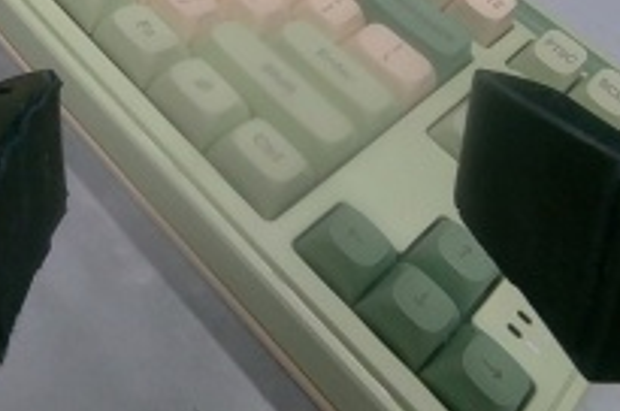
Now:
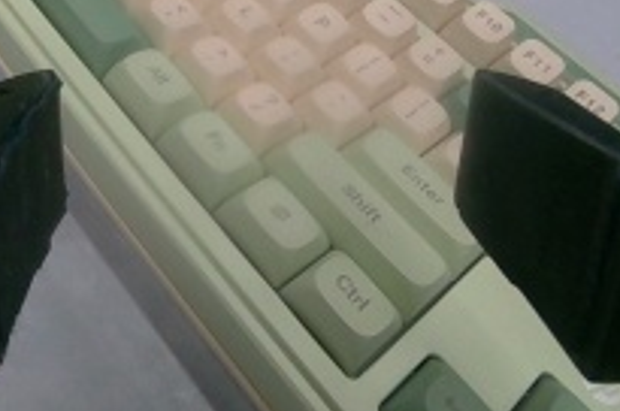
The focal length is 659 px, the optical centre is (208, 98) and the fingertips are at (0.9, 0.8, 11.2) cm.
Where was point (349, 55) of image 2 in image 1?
out of view
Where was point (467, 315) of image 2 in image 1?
[374, 172]
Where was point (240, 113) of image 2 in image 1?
[168, 6]
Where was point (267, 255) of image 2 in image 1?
[193, 122]
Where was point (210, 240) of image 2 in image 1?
[152, 124]
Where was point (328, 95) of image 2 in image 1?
out of view
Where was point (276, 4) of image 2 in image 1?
out of view
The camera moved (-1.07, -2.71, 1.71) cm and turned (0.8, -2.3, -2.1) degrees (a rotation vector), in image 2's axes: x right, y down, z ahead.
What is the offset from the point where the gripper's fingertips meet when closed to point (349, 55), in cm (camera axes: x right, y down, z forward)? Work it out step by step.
In image 1: out of view, so can't triangulate
Depth by eye ~ 18.8 cm
Right of the camera = (x - centre x) * depth / focal length = (349 - 208) * 18.8 / 659 = 4.0 cm
Down from the camera = (y - centre y) * depth / focal length = (55 - 98) * 18.8 / 659 = -1.2 cm
Offset = (right, down, depth) - fingertips = (4.0, -1.2, 18.8) - (0.9, 0.8, 11.2) = (3.1, -2.0, 7.6) cm
Between the fingers? no
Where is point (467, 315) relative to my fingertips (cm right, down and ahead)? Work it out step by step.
In image 1: (374, 172)
Lens distortion: small
Without the rotation = (374, 172) rotated by (-0.8, 2.3, 2.1) degrees = (400, 189)
Disparity in y = 189 - 315 = -126 px
Pixels from centre = 189 - 98 = 91 px
Depth = (focal length * move down - pixels from centre * move ahead) / disparity = (659 * (-2.71) - 91 * 1.71) / (-126) = (-1785.89 - 155.61) / (-126) = -1941.5 / (-126) = 15.4 cm
Right of the camera = (x - centre x) * depth / focal length = (467 - 208) * 15.4 / 659 = 6.1 cm
Down from the camera = (y - centre y) * depth / focal length = (315 - 98) * 15.4 / 659 = 5.1 cm
Offset = (right, down, depth) - fingertips = (6.1, 5.1, 15.4) - (0.9, 0.8, 11.2) = (5.2, 4.3, 4.2) cm
Between the fingers? no
